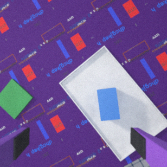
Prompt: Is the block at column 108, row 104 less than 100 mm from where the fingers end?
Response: No.

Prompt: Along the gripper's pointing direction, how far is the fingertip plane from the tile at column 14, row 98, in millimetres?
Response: Roughly 305 mm.

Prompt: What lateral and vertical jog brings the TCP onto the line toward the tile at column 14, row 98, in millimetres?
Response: Move the gripper 195 mm left and 6 mm up.

